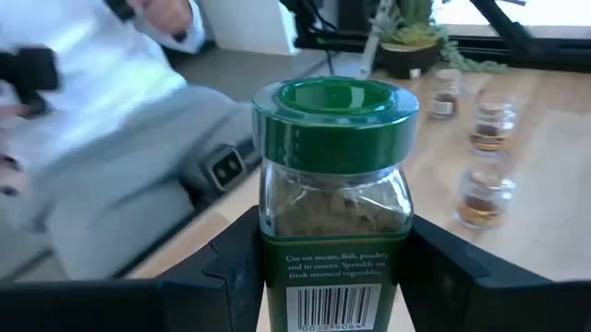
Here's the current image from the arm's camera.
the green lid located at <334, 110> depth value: 7.0 centimetres
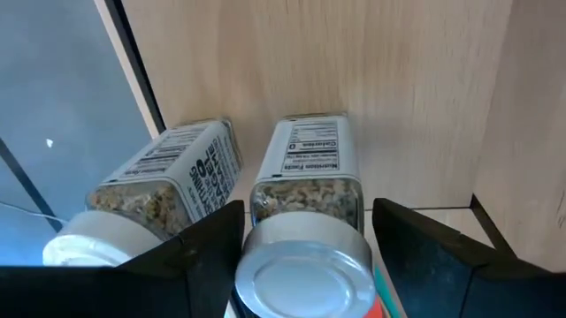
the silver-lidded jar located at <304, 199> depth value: 10.5 centimetres
